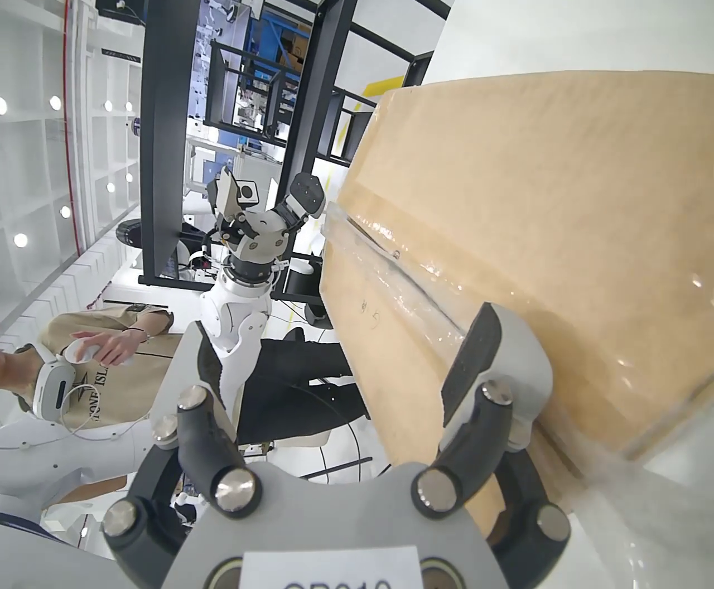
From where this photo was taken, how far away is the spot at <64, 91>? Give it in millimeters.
3306 millimeters
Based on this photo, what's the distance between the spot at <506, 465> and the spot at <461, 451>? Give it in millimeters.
26 millimeters
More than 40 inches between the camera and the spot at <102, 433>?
no
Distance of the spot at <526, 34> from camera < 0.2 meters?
no
